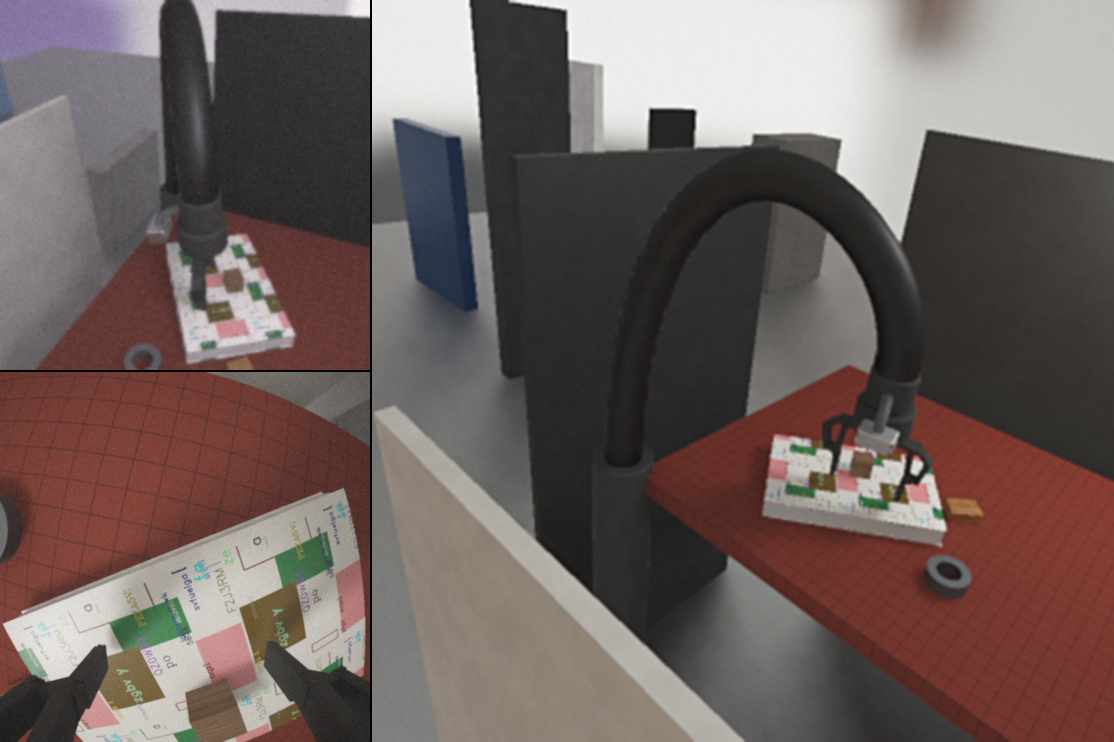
| camera range to the surface at <59, 578> | 14.8 cm |
| true distance the book at <209, 622> to the surface at <241, 632> | 2.2 cm |
| farther from lens, the cube at <214, 713> or the surface at <297, 459> | the surface at <297, 459> |
